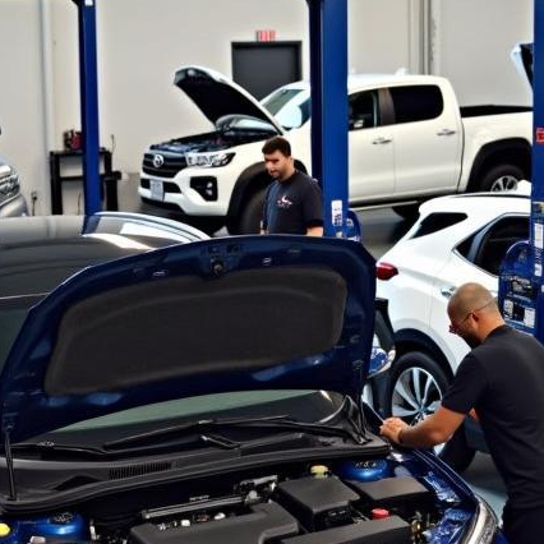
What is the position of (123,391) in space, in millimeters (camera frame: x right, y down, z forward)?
(-475, 383, 4750)

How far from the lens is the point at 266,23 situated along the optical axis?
19786 millimetres

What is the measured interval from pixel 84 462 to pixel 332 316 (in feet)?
3.19

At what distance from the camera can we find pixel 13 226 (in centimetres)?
604

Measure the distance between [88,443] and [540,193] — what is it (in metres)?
3.37

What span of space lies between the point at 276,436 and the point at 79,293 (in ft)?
3.17

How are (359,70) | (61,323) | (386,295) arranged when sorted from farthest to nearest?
1. (359,70)
2. (386,295)
3. (61,323)

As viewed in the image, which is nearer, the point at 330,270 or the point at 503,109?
the point at 330,270

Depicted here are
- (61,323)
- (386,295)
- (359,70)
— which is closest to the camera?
(61,323)

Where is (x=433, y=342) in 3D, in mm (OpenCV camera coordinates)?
(870, 382, 7921)

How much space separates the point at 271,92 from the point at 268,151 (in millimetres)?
9728

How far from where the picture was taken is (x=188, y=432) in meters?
4.91

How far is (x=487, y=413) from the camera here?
191 inches

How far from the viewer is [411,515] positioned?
16.0 feet

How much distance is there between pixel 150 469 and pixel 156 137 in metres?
14.8

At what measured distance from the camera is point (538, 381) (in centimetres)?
481

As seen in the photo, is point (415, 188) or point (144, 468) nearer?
point (144, 468)

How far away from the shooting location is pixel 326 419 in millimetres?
5167

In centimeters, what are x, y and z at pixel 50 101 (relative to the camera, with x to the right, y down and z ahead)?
(-275, -212, 1864)

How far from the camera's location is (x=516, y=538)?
15.8ft

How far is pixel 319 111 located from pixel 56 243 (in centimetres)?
311

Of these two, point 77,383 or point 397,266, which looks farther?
point 397,266

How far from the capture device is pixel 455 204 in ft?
27.6
